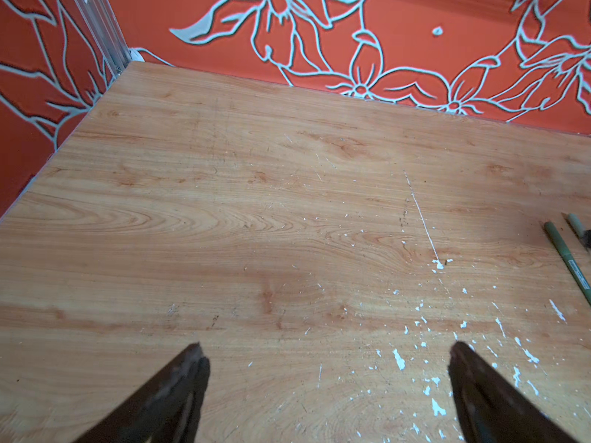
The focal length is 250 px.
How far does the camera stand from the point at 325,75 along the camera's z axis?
528 millimetres

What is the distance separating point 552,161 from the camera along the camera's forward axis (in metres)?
0.484

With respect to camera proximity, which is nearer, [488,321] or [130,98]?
[488,321]

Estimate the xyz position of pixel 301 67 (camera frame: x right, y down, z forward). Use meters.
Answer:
(0.016, -0.303, 0.517)

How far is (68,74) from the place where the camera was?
0.428 meters

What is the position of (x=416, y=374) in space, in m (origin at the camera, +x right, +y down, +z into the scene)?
(0.137, 0.162, 0.272)

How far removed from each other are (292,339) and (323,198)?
0.635 feet

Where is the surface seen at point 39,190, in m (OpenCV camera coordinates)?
(-0.327, -0.038, 0.363)

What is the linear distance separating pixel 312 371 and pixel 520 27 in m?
0.664

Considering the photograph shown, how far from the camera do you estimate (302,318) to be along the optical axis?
0.297 m

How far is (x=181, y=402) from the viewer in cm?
8.7

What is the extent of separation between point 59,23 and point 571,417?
834 mm

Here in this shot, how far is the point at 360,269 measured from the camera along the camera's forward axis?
33.2 centimetres

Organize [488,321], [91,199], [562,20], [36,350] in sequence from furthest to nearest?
[562,20]
[91,199]
[488,321]
[36,350]

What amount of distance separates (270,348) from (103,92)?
52.8 centimetres

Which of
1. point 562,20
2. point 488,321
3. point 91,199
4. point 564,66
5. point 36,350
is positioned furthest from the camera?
point 564,66

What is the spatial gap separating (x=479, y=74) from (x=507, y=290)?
43.9 cm

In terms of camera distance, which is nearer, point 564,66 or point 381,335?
point 381,335

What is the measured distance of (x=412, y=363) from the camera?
0.277m

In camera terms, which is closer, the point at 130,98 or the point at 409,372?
the point at 409,372

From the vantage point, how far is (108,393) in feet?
0.842

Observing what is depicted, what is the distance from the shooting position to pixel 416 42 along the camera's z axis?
46.2 cm

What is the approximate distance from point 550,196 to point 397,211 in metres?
0.334
